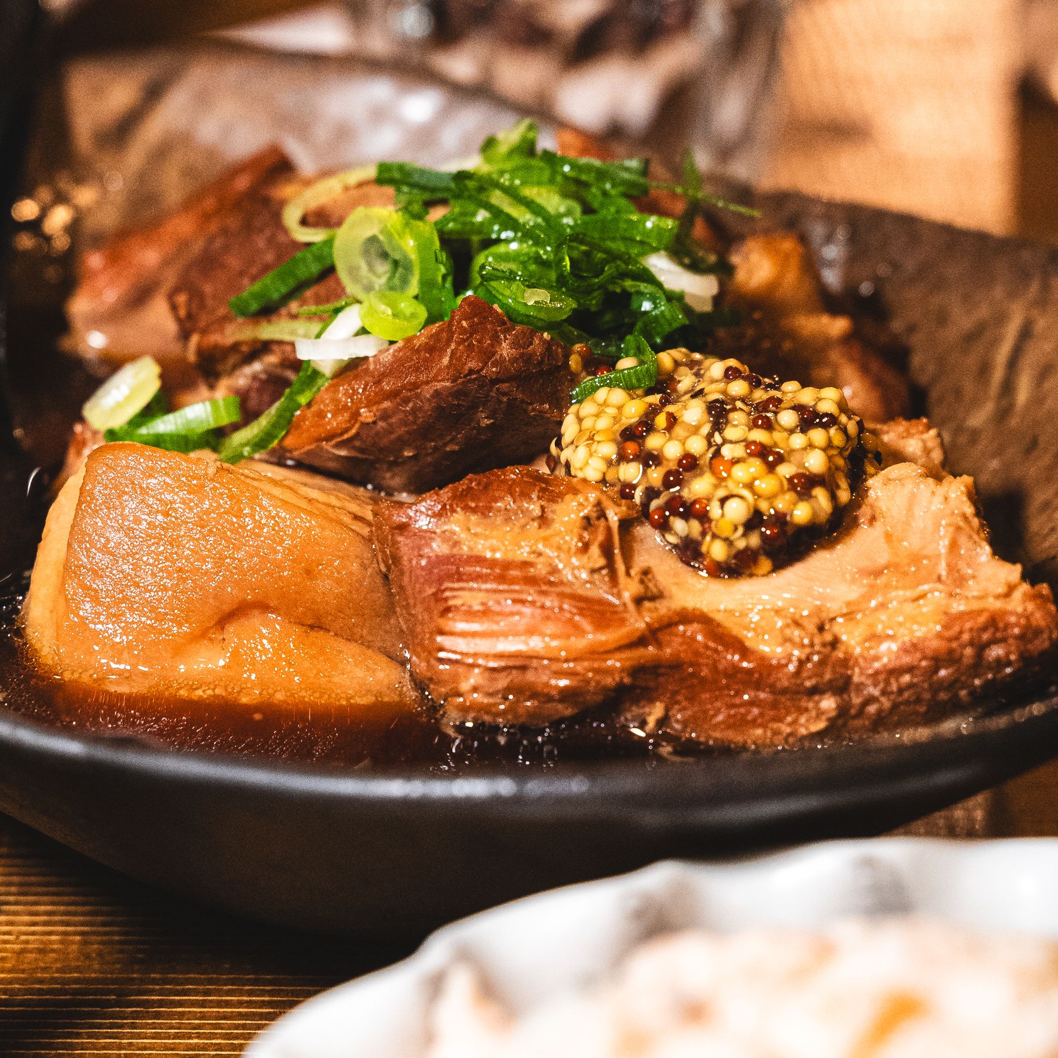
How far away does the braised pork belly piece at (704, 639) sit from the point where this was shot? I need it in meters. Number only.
0.251
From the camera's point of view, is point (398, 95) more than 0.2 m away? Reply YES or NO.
YES.
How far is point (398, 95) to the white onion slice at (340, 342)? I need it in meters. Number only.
0.085
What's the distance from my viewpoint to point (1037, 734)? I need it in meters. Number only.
0.232
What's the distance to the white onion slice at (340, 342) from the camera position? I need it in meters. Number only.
0.284
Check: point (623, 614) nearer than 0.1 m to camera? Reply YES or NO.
NO.
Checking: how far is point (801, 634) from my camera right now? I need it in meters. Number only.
0.249
